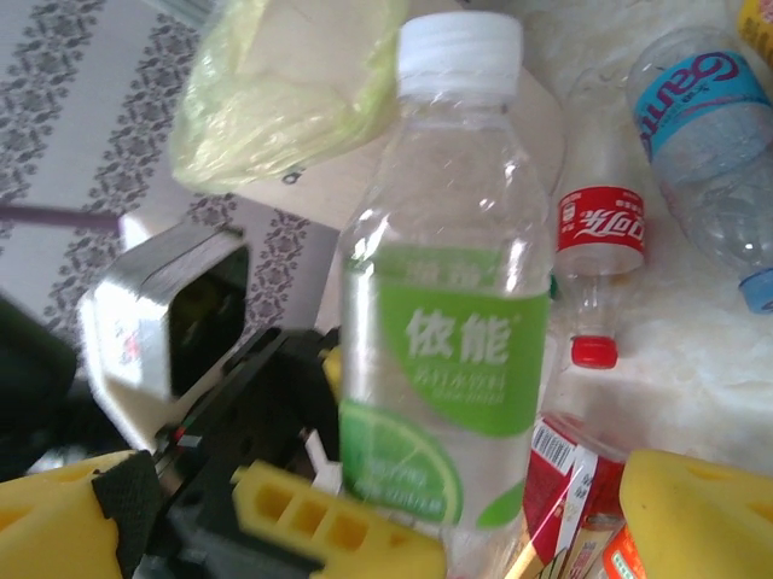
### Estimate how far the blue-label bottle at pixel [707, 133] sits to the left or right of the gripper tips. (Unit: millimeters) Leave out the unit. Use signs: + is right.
191

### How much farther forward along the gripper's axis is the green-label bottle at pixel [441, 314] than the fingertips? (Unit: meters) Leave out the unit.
0.037

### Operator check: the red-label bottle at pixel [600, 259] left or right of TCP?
right

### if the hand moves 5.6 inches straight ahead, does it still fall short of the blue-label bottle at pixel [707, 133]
Yes.

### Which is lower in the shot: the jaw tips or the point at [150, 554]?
The point at [150, 554].

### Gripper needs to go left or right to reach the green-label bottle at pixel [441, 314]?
right

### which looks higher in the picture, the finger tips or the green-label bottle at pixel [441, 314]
The green-label bottle at pixel [441, 314].

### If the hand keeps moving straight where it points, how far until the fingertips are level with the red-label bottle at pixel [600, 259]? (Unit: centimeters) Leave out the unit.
24.9

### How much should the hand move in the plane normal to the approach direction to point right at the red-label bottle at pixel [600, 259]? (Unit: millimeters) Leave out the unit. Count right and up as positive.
(155, -54)

